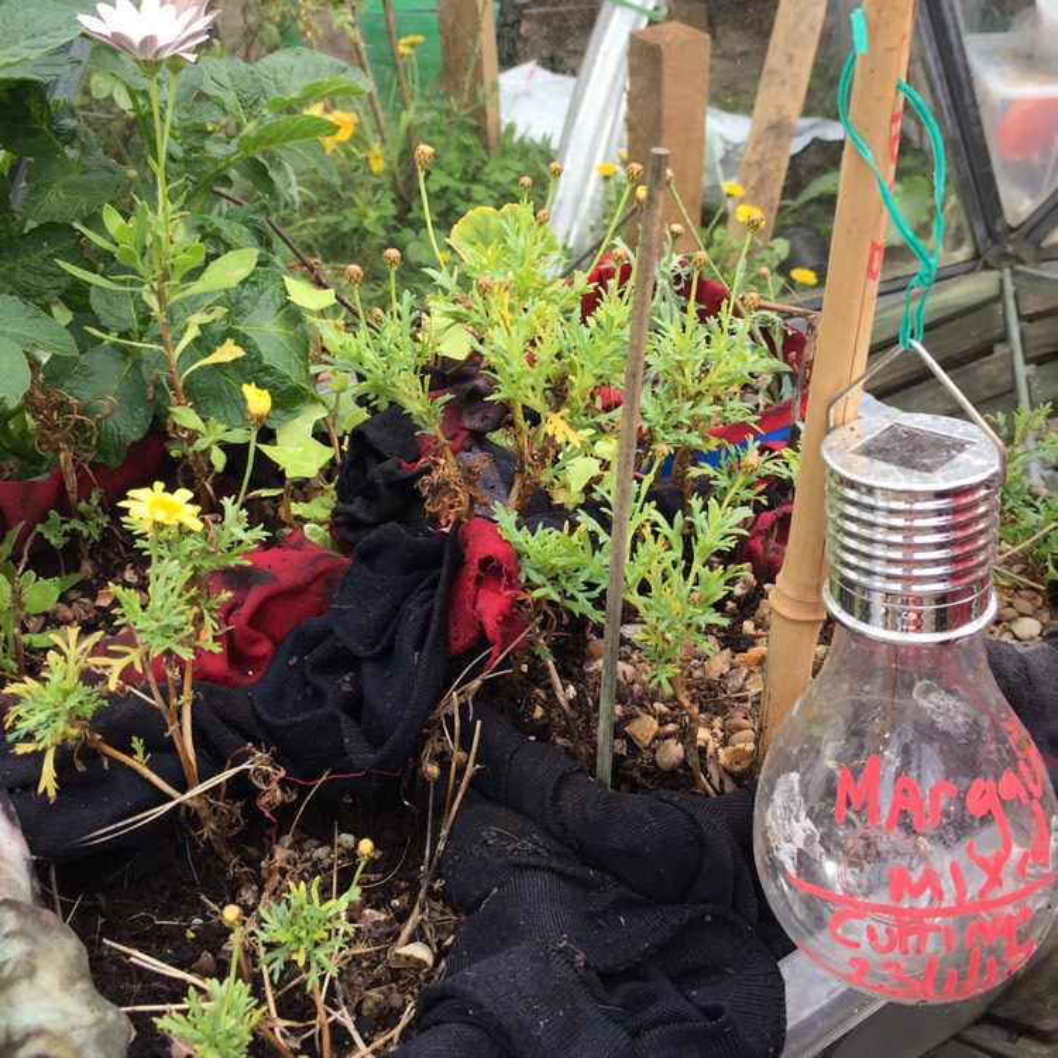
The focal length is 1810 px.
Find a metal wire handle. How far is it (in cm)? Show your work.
Location: (940, 380)
Edge pixels: (865, 371), (1006, 447)
Apparent size = √((1006 − 865)² + (447 − 371)²) = 160 px
True size ≈ 5.4 cm
Distance = focal length × true size / apparent size = 1810 × 5.4 / 160 = 61.1 cm
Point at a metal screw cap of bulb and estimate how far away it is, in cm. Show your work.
Location: (910, 528)
Edge pixels: (907, 415), (916, 641)
Apparent size = √((916 − 907)² + (641 − 415)²) = 226 px
True size ≈ 7.6 cm
Distance = focal length × true size / apparent size = 1810 × 7.6 / 226 = 60.9 cm
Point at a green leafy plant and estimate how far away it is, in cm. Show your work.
Location: (148, 649)
Edge pixels: (52, 796), (227, 500)
Apparent size = √((227 − 52)² + (796 − 500)²) = 344 px
True size ≈ 13.7 cm
Distance = focal length × true size / apparent size = 1810 × 13.7 / 344 = 72.1 cm
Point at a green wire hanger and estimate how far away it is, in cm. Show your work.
Location: (906, 232)
Edge pixels: (861, 9), (920, 342)
Apparent size = √((920 − 861)² + (342 − 9)²) = 338 px
True size ≈ 11.4 cm
Distance = focal length × true size / apparent size = 1810 × 11.4 / 338 = 61.0 cm
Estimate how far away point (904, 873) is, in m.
0.65
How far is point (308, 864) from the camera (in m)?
0.79
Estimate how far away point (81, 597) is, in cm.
93.3
